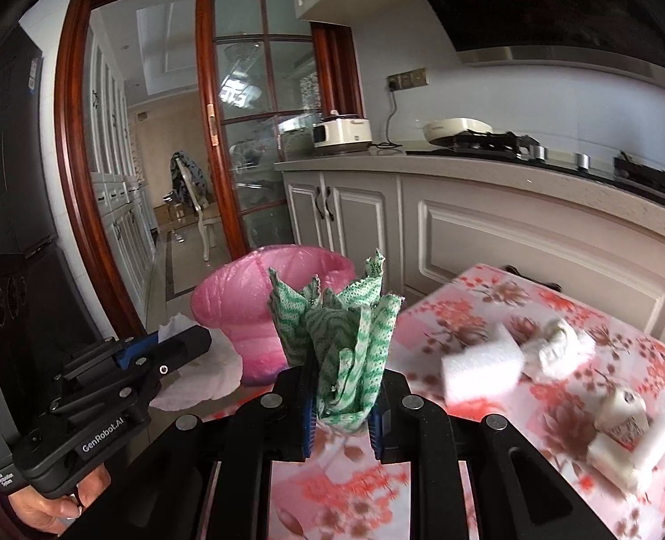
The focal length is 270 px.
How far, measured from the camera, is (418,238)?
0.672 m

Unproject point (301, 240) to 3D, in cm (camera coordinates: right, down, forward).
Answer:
(-15.1, -14.5, 132.6)

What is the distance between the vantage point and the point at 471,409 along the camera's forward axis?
22.4 centimetres

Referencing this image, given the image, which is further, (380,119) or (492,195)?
(380,119)

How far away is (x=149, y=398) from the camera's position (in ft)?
0.326

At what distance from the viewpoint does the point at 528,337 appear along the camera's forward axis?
291mm

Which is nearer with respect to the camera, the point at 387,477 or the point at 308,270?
the point at 387,477

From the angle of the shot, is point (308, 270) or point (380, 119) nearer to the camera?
point (308, 270)

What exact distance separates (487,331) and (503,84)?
977 millimetres

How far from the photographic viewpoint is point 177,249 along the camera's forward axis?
307.4 centimetres

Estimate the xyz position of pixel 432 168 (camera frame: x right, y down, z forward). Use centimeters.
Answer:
(20.9, -21.6, 52.8)

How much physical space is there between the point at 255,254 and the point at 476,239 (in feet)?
1.459

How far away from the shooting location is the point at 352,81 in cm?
131.0

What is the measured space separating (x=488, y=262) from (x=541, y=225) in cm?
15.4

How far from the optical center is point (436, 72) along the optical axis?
920 mm

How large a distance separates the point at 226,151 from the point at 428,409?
55.28 inches

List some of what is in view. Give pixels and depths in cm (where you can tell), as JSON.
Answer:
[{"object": "bin", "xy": [264, 309]}, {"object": "green-and-white patterned cloth", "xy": [344, 340], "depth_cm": 8.5}, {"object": "table", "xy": [380, 487], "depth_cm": 17.3}, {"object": "white foam block", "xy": [480, 367], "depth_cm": 21.5}, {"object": "crumpled white paper", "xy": [554, 344], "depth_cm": 20.0}, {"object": "tissue", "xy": [202, 371], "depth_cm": 15.3}]

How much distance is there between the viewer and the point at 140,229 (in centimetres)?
237.0
